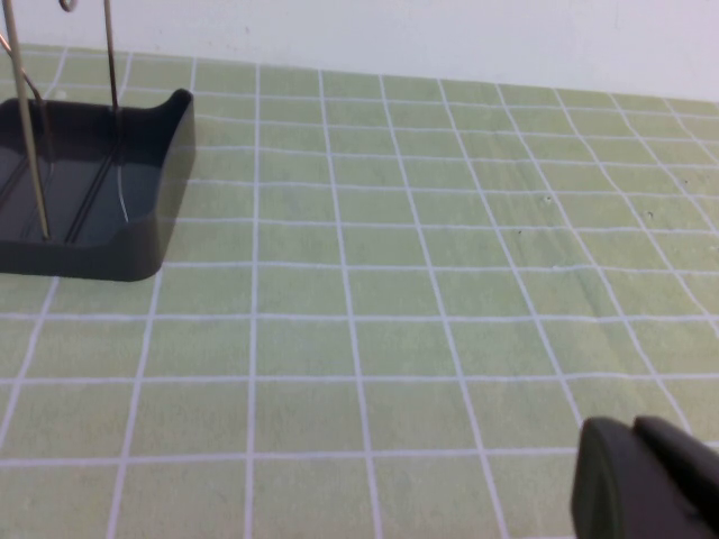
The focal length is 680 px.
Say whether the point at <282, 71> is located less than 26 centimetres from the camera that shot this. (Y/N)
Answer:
N.
